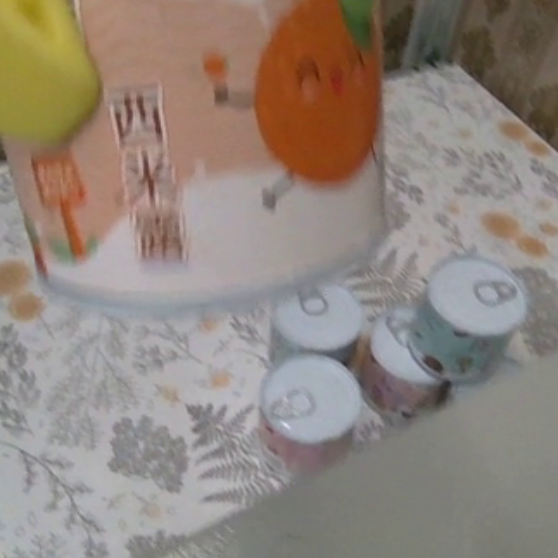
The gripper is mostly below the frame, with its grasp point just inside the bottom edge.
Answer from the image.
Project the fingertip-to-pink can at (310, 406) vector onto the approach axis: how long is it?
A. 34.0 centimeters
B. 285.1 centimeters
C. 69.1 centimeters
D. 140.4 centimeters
A
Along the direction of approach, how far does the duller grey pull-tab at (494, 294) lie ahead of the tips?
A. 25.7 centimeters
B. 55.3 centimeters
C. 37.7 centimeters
C
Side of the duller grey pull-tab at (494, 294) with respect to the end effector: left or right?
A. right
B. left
A
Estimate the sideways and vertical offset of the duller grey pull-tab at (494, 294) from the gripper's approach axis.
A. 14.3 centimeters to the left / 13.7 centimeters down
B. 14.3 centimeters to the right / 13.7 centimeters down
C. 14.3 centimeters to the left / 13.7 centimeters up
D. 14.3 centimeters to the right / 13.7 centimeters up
B
